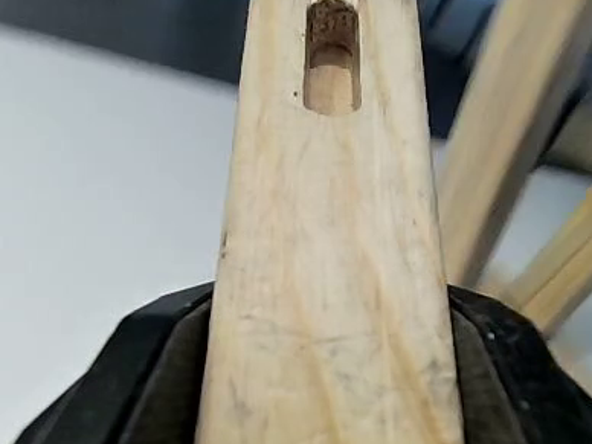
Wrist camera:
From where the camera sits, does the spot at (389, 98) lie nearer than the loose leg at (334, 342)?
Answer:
no
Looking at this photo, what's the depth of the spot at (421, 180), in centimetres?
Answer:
approx. 8.7cm
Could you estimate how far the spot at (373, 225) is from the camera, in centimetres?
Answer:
approx. 8.2cm
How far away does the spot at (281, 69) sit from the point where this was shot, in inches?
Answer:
approx. 4.0in
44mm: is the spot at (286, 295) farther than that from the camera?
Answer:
yes
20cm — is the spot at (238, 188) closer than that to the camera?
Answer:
yes
